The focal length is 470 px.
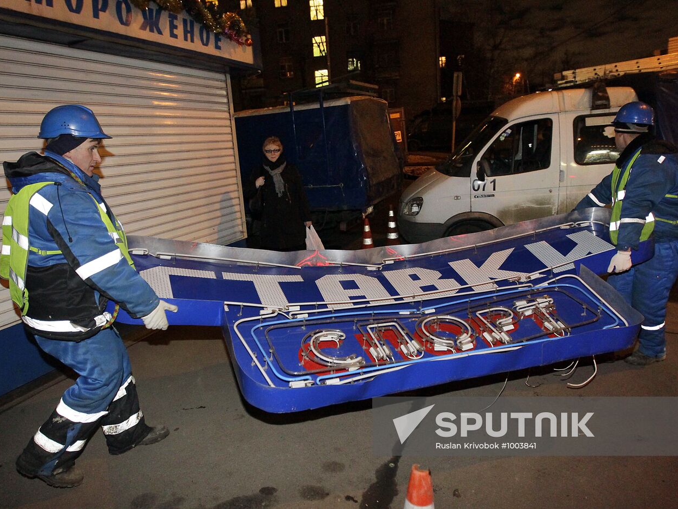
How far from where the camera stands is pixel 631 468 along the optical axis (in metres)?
3.14

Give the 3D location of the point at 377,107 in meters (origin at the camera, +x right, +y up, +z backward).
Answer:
(0.88, 3.28, -10.51)

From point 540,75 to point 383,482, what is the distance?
4110 centimetres

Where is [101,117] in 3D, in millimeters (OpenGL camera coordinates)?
(-2731, 1577, -5439)

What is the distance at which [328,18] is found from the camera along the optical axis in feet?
128

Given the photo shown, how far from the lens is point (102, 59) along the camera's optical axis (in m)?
5.47

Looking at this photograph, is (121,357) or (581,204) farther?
(581,204)

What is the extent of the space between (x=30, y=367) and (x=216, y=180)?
12.6 ft

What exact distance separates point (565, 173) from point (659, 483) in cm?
433

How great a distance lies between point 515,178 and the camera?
21.3 ft

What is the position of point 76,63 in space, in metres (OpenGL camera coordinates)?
(-2.86, 2.08, -5.16)

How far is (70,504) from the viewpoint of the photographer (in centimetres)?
311

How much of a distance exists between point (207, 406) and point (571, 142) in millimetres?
5542

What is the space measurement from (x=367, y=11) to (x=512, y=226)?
38716 millimetres

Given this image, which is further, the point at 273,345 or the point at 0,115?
the point at 0,115

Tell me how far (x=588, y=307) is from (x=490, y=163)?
11.8 feet

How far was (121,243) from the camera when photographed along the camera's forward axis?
311 centimetres

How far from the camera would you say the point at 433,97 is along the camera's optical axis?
124 feet

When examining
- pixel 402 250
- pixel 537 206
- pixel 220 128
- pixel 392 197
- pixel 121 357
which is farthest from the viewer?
pixel 392 197

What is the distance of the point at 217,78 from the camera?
24.6 feet

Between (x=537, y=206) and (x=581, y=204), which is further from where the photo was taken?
(x=537, y=206)

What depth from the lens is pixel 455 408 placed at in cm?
390

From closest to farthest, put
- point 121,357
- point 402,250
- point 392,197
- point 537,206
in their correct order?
point 121,357, point 402,250, point 537,206, point 392,197
